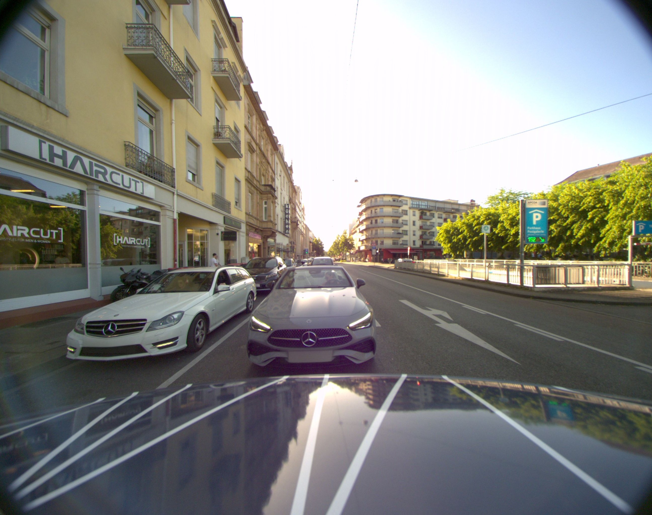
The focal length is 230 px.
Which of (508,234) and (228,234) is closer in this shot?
(228,234)

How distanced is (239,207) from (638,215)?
83.9ft

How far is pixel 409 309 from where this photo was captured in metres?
7.08

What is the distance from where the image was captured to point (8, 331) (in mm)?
4812

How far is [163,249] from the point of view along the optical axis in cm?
961

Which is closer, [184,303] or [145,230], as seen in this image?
[184,303]

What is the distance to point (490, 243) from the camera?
26.6 metres

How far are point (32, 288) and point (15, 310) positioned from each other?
542 millimetres

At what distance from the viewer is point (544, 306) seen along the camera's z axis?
790 cm

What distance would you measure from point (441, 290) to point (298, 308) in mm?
9978

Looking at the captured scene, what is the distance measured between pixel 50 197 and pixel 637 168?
29208 mm

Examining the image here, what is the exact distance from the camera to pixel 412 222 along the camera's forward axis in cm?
6446

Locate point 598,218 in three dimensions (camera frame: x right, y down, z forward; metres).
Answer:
(19.46, -2.99, 16.46)

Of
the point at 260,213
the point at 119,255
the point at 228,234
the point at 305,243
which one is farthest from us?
the point at 305,243

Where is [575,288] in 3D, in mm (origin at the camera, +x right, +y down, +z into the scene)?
(12435, 1415, 11488)

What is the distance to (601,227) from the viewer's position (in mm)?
16262

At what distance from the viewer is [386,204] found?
5971 centimetres

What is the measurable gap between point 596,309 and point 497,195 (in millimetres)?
42661

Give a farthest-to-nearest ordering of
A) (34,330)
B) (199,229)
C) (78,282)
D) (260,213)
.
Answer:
(260,213) > (199,229) > (78,282) > (34,330)

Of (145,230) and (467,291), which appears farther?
(467,291)

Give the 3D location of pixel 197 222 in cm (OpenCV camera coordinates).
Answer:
(-771, -222, 1358)

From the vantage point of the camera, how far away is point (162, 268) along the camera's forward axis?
9612mm

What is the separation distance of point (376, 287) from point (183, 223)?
457 inches
